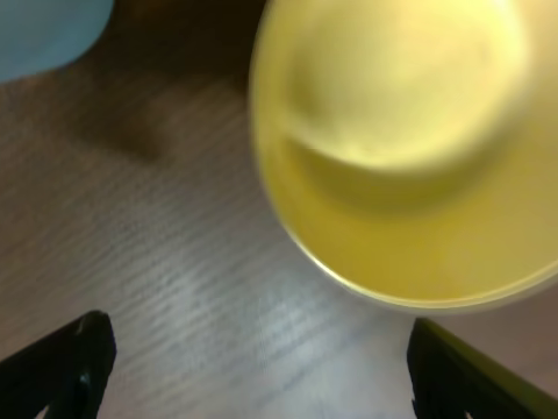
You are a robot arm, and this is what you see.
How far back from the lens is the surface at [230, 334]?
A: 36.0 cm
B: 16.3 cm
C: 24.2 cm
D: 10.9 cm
B
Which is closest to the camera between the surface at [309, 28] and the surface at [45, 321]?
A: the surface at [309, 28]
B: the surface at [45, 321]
A
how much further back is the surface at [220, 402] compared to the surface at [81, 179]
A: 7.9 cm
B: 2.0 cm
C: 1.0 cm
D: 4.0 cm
D
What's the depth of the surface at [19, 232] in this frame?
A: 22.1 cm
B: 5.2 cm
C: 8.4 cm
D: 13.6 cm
D
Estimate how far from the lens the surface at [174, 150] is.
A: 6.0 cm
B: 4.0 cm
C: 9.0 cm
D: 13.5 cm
D
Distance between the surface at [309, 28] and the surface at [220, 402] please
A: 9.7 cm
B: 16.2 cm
B
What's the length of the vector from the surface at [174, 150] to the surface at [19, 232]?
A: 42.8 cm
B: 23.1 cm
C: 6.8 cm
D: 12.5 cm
C
